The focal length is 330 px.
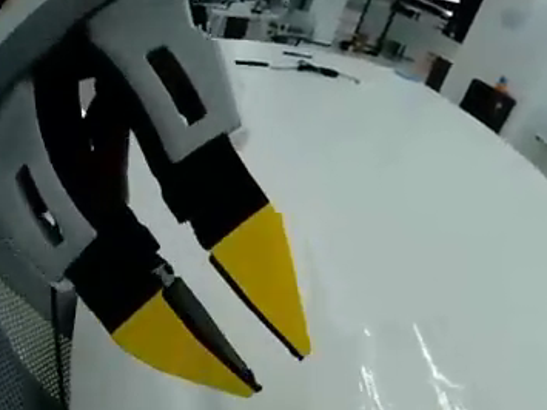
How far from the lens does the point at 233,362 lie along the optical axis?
91 millimetres

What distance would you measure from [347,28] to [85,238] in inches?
235.12

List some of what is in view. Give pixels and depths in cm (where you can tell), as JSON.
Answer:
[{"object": "white table", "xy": [470, 233], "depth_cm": 39.9}, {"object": "clear plastic zip bag", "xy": [432, 395]}]

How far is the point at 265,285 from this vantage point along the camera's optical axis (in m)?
0.086

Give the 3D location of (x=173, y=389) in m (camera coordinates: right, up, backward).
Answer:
(-0.072, -0.114, -0.183)

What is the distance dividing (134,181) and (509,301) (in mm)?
467

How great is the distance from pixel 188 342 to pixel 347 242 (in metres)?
0.266

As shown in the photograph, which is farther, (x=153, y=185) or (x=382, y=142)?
(x=382, y=142)

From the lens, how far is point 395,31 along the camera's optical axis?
4822 mm

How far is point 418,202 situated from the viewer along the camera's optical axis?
0.431 meters

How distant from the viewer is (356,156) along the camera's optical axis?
1.664 feet

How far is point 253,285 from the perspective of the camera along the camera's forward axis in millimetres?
86

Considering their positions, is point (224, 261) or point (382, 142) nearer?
point (224, 261)

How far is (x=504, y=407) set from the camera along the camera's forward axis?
0.186 metres

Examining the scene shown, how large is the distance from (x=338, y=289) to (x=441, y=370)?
0.116 meters

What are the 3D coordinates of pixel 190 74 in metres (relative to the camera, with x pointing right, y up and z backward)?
(-0.023, 0.035, -0.081)

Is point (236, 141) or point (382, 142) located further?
point (382, 142)

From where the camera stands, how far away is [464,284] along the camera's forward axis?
0.309 meters
